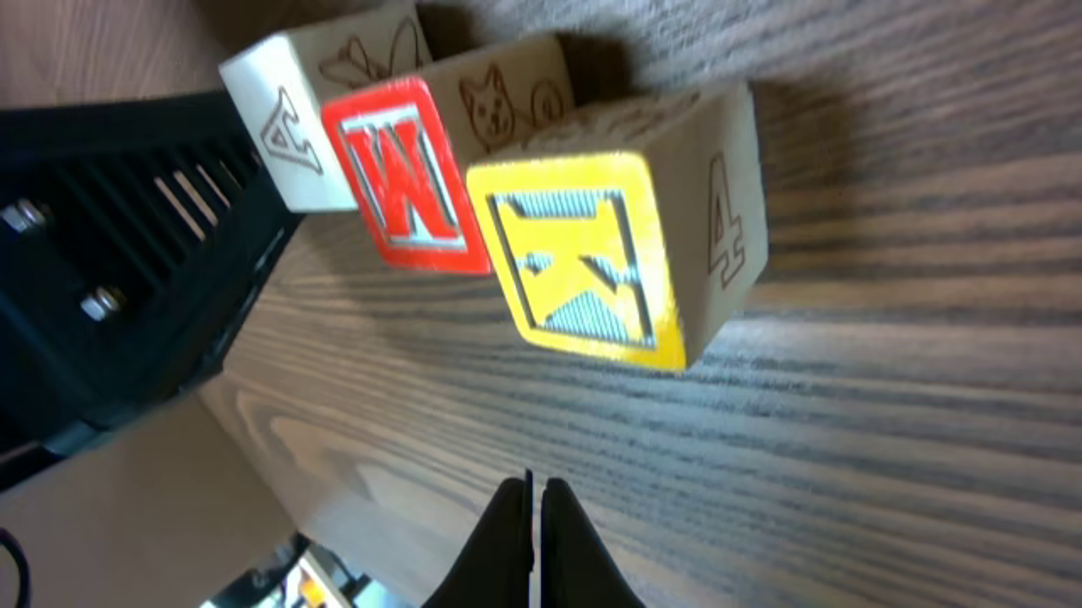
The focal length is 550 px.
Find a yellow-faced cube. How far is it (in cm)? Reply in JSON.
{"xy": [621, 211], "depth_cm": 6.2}
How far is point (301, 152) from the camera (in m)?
0.10
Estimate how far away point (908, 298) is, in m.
0.08
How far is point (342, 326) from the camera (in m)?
0.21
